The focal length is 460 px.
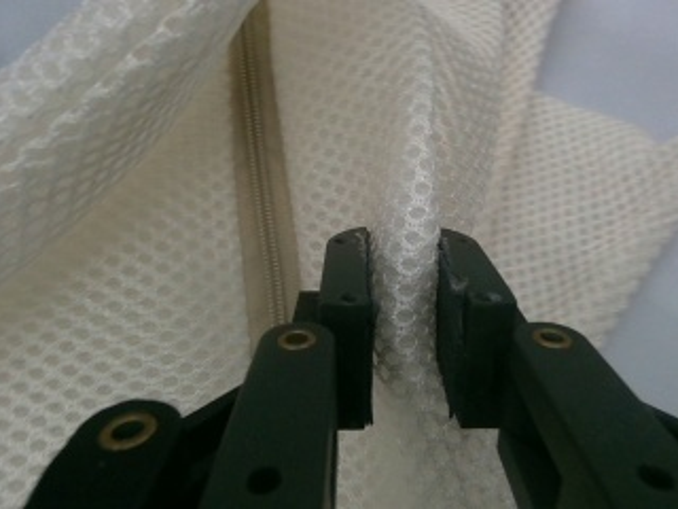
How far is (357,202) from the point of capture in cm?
16.0

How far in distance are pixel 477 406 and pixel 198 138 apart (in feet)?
0.441

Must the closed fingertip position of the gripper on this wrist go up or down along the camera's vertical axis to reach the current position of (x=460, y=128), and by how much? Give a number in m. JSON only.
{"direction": "up", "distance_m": 0.053}

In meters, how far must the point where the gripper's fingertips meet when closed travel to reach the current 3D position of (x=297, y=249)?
0.061

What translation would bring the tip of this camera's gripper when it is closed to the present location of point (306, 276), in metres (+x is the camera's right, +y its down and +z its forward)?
(-0.028, -0.001, 0.048)

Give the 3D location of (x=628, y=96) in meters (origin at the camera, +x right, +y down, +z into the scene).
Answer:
(0.116, -0.064, 0.176)

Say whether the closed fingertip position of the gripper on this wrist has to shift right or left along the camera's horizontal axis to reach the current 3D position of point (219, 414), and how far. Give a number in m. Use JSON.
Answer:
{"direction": "left", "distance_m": 0.035}

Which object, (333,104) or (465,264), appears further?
(333,104)

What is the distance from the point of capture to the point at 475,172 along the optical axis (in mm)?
165

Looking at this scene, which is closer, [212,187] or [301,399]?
[301,399]

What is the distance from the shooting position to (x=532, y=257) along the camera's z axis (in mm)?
161

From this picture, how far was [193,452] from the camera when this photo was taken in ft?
0.212

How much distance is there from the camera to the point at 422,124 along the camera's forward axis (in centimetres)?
12.7

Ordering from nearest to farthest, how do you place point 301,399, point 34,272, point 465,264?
point 301,399
point 465,264
point 34,272

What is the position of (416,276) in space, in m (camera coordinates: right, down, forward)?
(0.017, 0.005, 0.099)

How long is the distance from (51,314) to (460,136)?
0.493 feet

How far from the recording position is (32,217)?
0.134 metres

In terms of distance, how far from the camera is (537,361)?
0.066 metres

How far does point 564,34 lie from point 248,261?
6.51 inches

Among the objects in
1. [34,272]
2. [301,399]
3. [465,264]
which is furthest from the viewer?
[34,272]

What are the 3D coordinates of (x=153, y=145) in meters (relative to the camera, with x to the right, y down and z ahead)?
(-0.062, -0.037, 0.160)

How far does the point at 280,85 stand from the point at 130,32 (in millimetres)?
65

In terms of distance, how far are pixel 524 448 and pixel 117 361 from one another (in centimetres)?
13.1

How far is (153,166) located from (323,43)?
74mm

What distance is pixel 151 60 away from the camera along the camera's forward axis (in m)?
0.120

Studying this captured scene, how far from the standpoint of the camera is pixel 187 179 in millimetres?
167

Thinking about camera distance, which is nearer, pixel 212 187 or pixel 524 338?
pixel 524 338
